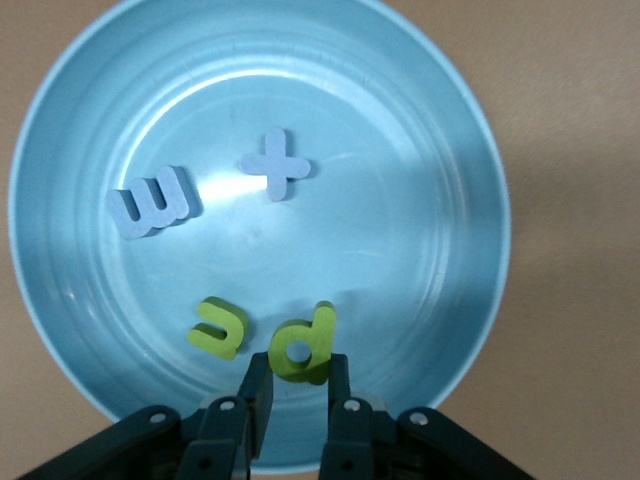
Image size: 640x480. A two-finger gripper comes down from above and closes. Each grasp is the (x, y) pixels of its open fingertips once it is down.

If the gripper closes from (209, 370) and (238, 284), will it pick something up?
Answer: Yes

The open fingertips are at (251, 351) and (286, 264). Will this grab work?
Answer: No

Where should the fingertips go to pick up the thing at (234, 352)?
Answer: [[174, 307], [268, 348]]

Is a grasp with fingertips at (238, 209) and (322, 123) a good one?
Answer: Yes

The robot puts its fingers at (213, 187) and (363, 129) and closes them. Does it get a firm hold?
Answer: No

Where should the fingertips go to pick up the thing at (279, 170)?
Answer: [[240, 108], [312, 224]]

